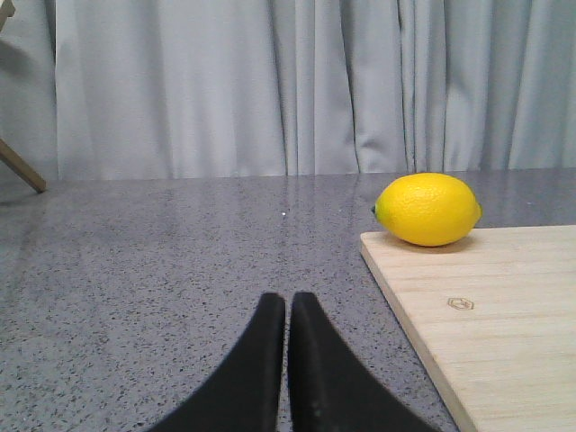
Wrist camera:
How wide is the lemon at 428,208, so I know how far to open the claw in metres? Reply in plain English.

Somewhere near 0.076 m.

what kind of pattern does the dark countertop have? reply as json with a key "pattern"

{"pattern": "speckled"}

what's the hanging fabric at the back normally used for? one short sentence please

it's normally used to block light or give some privacy.

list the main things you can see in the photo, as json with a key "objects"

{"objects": ["lemon", "wooden board", "countertop", "curtain", "gripper fingers"]}

